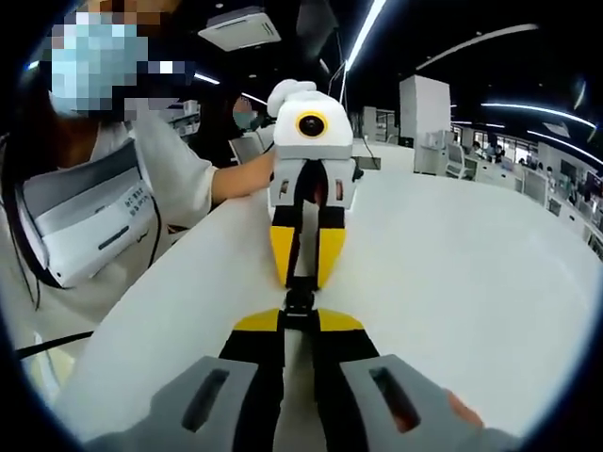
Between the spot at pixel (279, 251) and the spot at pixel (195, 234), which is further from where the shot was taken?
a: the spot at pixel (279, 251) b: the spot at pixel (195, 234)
b
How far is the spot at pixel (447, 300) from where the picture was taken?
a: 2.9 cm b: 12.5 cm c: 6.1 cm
b
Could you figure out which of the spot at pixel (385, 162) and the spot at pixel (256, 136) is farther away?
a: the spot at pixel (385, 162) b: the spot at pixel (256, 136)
a
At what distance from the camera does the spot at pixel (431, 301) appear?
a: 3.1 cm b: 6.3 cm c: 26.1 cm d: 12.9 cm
d
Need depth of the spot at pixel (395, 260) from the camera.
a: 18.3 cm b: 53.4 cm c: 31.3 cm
a
